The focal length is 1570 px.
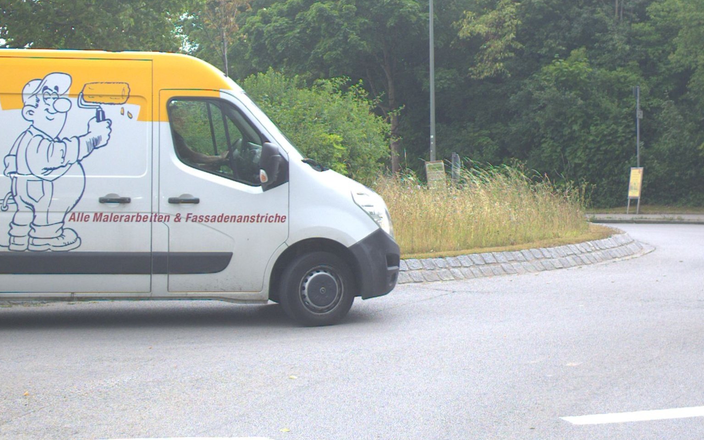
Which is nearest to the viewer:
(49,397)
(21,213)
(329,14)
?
(49,397)

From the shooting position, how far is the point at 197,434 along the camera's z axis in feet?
28.8

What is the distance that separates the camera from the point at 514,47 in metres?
45.9

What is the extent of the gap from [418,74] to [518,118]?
4.60 meters

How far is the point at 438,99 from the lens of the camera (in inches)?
2043

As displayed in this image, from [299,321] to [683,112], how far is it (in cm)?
3091

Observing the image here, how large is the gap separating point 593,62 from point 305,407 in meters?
35.7

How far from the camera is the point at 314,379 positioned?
10707 mm

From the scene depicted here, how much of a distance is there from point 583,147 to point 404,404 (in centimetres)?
3511

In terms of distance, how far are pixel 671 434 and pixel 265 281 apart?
18.0ft

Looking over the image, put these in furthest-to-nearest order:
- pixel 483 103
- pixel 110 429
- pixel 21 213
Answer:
pixel 483 103, pixel 21 213, pixel 110 429

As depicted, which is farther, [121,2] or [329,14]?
[329,14]

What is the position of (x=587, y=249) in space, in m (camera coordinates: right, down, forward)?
(3.05, 0.38, 20.34)

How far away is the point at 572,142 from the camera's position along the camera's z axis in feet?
146

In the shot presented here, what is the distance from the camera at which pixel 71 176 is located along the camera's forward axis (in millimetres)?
13292

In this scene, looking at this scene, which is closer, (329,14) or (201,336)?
(201,336)

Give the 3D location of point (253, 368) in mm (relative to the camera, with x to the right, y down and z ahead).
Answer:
(-696, 1049, 11136)

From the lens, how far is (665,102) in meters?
43.8

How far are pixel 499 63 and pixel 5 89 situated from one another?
34506mm

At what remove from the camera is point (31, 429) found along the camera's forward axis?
8.82 meters

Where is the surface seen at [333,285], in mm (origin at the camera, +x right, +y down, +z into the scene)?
(-168, 568, 13759)

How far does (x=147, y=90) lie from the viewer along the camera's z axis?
13.4 meters

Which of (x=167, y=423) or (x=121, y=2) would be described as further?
(x=121, y=2)
